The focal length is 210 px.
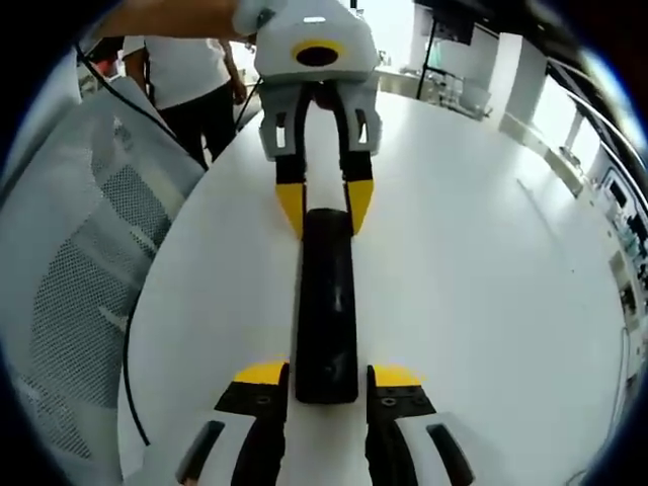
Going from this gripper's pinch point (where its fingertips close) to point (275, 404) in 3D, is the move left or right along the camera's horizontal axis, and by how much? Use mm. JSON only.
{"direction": "left", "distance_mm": 32}

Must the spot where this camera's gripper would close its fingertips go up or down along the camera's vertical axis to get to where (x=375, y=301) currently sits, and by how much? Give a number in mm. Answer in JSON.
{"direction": "up", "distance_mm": 23}

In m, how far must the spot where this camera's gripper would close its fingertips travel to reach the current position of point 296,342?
0.04

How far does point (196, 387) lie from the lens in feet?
0.37

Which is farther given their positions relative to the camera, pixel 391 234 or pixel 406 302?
pixel 391 234

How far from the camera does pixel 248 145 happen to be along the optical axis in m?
0.29

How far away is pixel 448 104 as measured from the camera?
196.5cm

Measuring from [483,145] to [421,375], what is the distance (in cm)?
55.8

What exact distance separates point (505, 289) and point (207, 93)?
90.1 centimetres

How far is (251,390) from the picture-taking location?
0.246 ft

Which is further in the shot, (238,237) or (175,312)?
(238,237)

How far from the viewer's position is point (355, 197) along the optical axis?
0.16 meters

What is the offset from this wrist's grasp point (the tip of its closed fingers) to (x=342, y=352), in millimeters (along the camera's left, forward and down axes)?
(1, -4, 2)

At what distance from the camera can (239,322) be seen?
0.476 ft

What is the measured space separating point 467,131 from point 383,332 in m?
0.61

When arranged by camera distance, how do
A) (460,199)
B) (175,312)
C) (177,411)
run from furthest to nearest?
(460,199), (175,312), (177,411)

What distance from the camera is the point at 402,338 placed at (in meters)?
0.14

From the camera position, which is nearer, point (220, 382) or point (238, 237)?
point (220, 382)

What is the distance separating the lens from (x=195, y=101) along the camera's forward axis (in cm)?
47.2

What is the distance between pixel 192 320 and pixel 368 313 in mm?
138

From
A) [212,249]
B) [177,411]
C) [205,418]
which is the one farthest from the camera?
[212,249]

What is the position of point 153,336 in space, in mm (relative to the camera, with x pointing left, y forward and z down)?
(148, 129, 66)

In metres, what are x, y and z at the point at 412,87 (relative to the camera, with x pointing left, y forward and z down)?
(-0.822, 1.432, -1.649)

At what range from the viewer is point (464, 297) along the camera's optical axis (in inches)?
6.29

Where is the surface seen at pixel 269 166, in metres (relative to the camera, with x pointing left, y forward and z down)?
(0.074, 0.252, -0.120)

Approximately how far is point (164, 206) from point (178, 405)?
21.6 cm

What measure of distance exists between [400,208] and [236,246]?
170 millimetres
